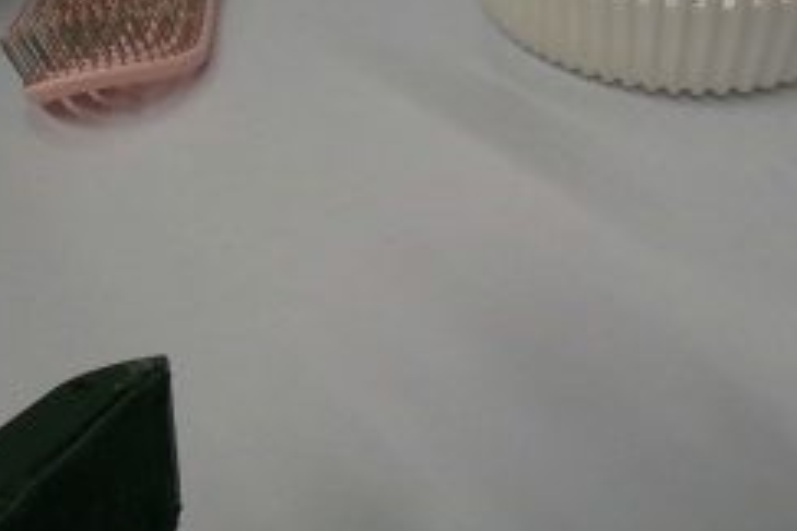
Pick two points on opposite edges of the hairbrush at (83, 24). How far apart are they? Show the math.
Physical size ≈ 8.7 cm
Opposite edges: (11, 24), (214, 24)
Apparent size = 214 - 11 = 203 px
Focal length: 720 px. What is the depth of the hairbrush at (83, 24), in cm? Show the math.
Distance from the camera = focal length · physical size / apparent size = 720 · 8.7 / 203 = 30.9 cm
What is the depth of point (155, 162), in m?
0.244
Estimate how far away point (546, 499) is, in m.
0.148
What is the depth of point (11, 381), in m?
0.190
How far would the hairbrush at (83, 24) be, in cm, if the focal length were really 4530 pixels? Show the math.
Distance from the camera = focal length · physical size / apparent size = 4530 · 8.7 / 203 = 194.1 cm
